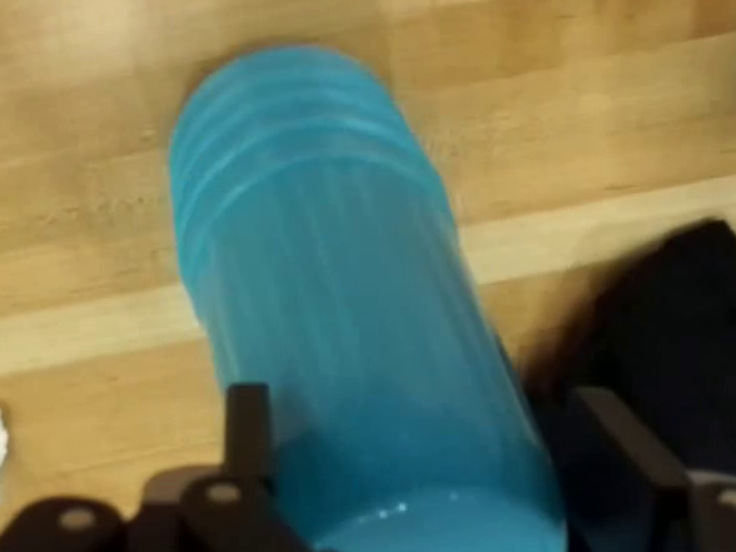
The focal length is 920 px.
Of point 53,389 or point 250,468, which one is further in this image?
point 53,389

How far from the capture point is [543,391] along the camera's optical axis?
14.76 inches

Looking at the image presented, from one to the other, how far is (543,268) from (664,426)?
0.069 meters

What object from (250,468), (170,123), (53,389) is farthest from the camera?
(53,389)

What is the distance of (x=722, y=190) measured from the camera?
335 mm

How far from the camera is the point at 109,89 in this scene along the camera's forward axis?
0.277 meters

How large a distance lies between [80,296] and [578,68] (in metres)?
0.181

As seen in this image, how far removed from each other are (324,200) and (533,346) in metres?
0.185

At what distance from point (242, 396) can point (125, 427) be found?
22.0cm

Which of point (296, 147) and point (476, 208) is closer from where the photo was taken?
point (296, 147)

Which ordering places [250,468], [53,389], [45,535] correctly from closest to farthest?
[45,535]
[250,468]
[53,389]

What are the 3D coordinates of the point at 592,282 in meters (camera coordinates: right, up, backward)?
(0.081, -0.003, -0.349)

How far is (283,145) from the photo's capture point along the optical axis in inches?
8.43

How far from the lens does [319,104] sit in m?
0.228

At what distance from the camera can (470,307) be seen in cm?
18.8

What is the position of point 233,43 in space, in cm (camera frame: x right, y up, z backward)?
(-4.0, 6.9, -27.6)

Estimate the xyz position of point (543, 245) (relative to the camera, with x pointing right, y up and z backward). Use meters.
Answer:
(0.061, 0.010, -0.337)

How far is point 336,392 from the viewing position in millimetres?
161

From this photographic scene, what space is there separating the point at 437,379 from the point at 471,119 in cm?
15.5

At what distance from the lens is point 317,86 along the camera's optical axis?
0.236m

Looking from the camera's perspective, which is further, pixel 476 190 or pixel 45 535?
pixel 476 190

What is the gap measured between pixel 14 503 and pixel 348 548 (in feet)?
0.888

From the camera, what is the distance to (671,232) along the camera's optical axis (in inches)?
13.46
